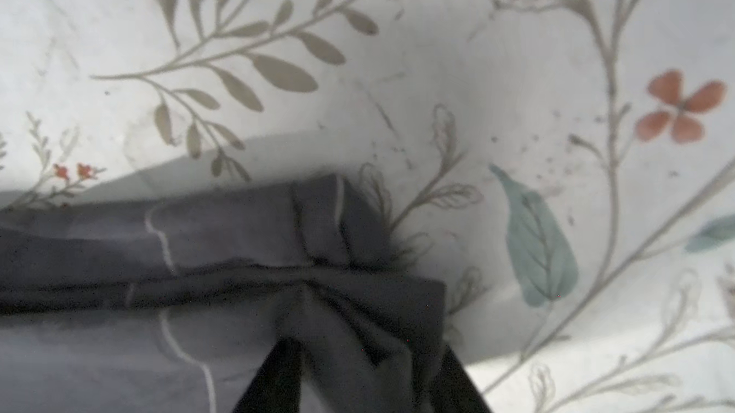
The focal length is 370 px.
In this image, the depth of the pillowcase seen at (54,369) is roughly 0.104 m.
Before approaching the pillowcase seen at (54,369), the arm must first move 0.089 m left and 0.010 m down.
